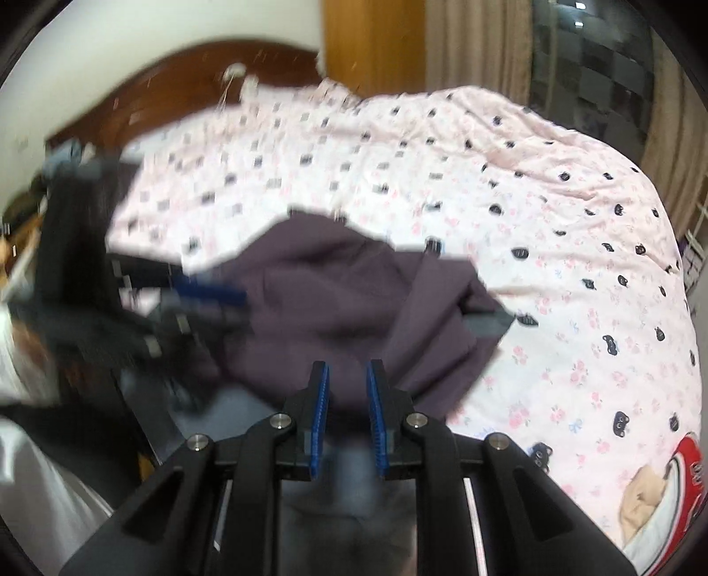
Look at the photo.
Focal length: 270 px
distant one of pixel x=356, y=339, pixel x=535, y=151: pixel x=535, y=151
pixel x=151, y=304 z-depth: 288 mm
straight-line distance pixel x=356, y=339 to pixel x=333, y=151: 646 mm
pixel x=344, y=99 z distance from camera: 1092 mm
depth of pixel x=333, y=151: 678 mm
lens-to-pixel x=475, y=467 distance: 62 mm
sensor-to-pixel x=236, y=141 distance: 807 mm
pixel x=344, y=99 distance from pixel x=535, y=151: 980 mm
